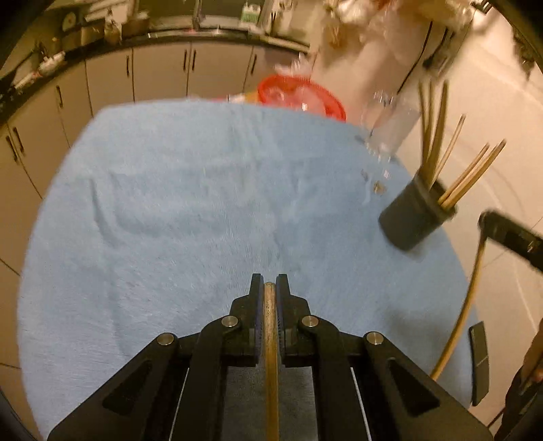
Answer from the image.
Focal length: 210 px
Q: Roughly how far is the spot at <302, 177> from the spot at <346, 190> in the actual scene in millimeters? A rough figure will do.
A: 71 millimeters
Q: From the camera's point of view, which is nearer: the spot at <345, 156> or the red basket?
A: The spot at <345, 156>
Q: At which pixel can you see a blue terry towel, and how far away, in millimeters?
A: The camera can't see the blue terry towel from here.
